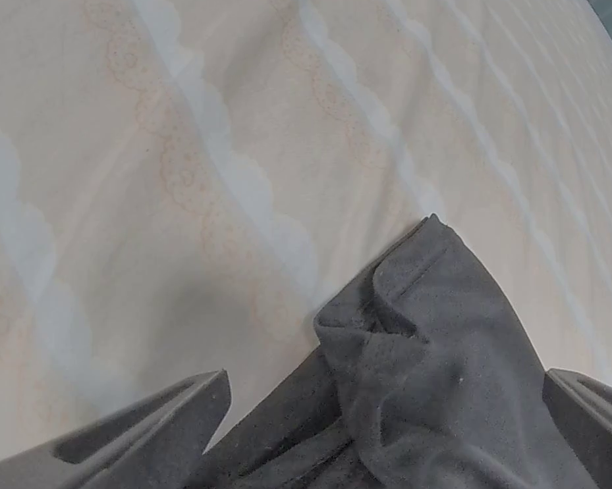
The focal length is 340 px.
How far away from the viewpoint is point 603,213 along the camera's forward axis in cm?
25.9

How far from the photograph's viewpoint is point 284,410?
112 mm

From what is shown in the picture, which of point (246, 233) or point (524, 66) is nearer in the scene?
point (246, 233)

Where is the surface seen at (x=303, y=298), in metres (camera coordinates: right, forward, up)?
(-0.001, 0.126, -0.020)

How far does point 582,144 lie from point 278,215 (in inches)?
13.54

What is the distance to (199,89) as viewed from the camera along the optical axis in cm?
12.4

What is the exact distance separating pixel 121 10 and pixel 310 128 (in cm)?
9.5

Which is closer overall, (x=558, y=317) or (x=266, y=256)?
(x=266, y=256)

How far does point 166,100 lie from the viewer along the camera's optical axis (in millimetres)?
118

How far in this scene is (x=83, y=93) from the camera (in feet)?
0.349

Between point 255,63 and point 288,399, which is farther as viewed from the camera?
point 255,63

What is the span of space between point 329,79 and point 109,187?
0.107 metres

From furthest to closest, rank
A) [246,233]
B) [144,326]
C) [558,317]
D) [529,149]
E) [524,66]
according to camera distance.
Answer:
[524,66]
[529,149]
[558,317]
[246,233]
[144,326]

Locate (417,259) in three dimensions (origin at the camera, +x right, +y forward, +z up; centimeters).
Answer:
(4.8, 14.3, -0.7)

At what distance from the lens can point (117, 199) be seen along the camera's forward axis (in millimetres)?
105

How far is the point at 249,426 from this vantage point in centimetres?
10.7

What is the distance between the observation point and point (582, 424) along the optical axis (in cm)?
5.9

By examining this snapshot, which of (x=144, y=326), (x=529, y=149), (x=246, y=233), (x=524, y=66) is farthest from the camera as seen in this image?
(x=524, y=66)

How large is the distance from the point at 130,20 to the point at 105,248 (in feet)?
0.300

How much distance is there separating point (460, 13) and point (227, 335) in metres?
0.289

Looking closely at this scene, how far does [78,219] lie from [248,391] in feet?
0.247

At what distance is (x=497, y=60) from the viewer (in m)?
0.230

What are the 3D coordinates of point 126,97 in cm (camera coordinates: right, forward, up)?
(-6.6, 11.3, 5.0)
